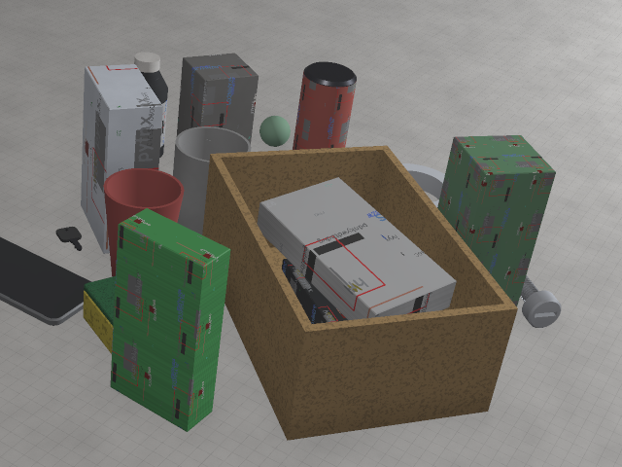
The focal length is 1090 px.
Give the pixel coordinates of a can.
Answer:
(325, 106)

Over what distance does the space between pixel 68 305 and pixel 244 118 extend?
0.362 metres

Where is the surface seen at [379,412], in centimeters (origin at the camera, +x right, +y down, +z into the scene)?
(6.1, 15.9, 97.6)

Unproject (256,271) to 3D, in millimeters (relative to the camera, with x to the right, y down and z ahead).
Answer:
(-51, 35, 1006)

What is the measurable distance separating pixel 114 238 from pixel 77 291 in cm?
6.4

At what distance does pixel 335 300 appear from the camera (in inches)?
39.49

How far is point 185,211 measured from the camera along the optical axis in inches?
46.96

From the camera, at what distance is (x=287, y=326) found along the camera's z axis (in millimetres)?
934

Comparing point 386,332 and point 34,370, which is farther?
point 34,370

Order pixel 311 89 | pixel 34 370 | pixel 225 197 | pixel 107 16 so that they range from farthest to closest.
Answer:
pixel 107 16, pixel 311 89, pixel 225 197, pixel 34 370

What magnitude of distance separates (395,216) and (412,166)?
21.3 cm

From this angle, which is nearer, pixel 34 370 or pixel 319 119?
pixel 34 370

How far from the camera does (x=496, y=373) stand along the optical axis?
100.0 cm

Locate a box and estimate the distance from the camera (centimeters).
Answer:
(167, 317), 90.2 centimeters

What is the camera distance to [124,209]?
1050 mm

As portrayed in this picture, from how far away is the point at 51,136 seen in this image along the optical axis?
1.357m

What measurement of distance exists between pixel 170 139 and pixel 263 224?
366 millimetres

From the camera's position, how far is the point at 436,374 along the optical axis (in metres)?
0.974

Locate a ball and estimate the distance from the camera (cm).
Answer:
(274,130), 138.8 cm

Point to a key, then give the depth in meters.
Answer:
[70, 236], 1.170 meters

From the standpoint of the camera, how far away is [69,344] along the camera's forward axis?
102.5 cm
